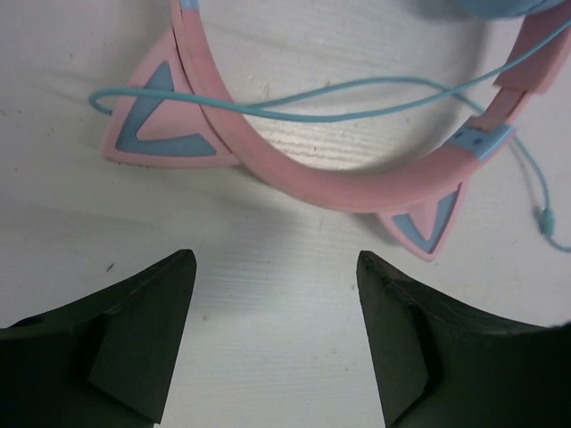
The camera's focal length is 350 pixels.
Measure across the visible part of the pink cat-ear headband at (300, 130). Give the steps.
Real span ≈ 19.0 cm
Edges: (107, 130), (515, 130)
Apparent span = 515 − 107 = 408 px
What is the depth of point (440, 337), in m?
0.068
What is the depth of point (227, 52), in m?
0.155
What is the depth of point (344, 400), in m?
0.230
